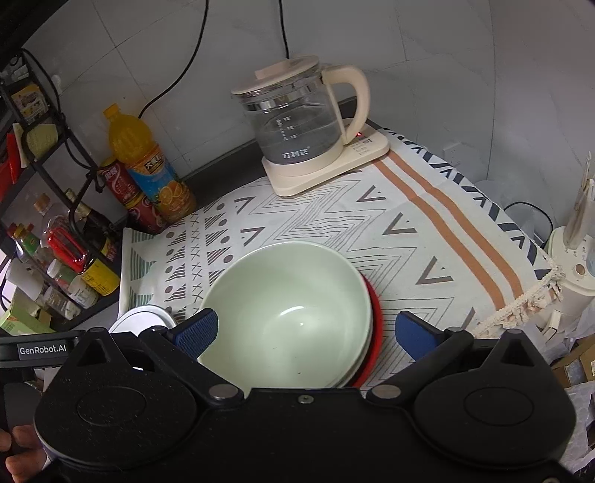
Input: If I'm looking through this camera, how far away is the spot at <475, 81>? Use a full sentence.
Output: The camera is separated from the spot at <475, 81> by 61.8 centimetres.
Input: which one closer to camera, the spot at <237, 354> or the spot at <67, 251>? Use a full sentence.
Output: The spot at <237, 354> and the spot at <67, 251> differ in depth, and the closer of them is the spot at <237, 354>.
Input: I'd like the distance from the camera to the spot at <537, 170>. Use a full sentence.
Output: The distance between the lens and the spot at <537, 170> is 64.7 centimetres.
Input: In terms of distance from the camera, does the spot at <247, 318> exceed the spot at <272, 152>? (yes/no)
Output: no
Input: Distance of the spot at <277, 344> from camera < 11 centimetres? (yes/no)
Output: no
